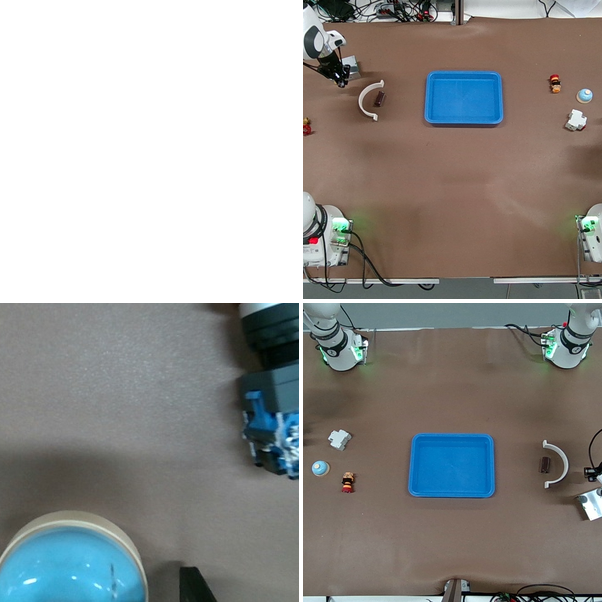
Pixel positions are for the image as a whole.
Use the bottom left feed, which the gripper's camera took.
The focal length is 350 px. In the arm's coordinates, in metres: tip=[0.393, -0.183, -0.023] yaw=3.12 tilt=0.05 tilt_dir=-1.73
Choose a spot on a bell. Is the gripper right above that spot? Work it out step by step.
Bell: at (70, 582)
Going straight down, the gripper lands at: (76, 575)
Gap right in the picture: about 0.001 m
Gap up in the picture: about 0.018 m
Picture right, in the arm's axes = (cos(yaw), sin(yaw)) = (cos(3.12), sin(3.12)) = (-1.000, 0.022)
Picture up, in the arm's axes = (-sin(yaw), cos(yaw)) = (-0.022, -1.000)
Move = gap right * picture right + gap up * picture up = 0.001 * (-1.000, 0.022) + 0.018 * (-0.022, -1.000) = (-0.001, -0.018) m
Target = tip + move = (0.393, -0.183) + (-0.001, -0.018) = (0.392, -0.201) m
Distance to move = sqrt((-0.001)^2 + (-0.018)^2) = 0.018 m
Lined up (within 0.02 m)? 0.018 < 0.02, so yes
